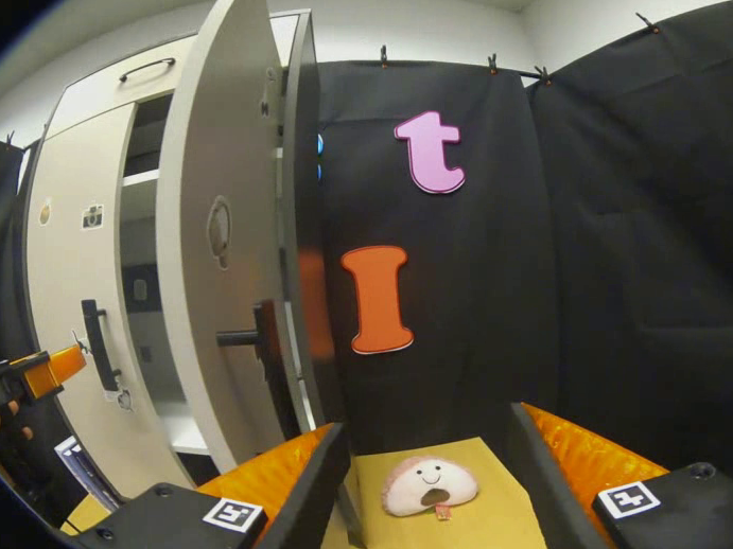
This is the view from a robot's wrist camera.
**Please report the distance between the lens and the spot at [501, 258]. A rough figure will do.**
100 centimetres

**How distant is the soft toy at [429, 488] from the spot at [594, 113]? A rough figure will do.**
127 centimetres

